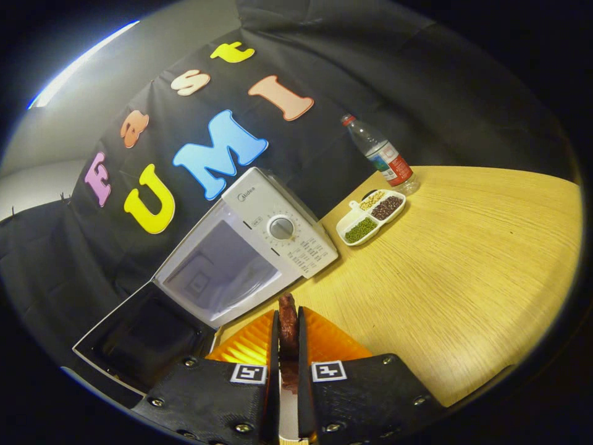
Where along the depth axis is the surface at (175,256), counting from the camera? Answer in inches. About 13.9 in.
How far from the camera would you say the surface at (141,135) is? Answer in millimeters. About 711 mm.
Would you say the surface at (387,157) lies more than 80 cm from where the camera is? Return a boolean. False
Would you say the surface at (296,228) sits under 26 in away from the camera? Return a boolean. True
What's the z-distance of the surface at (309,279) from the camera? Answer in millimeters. About 385 mm.
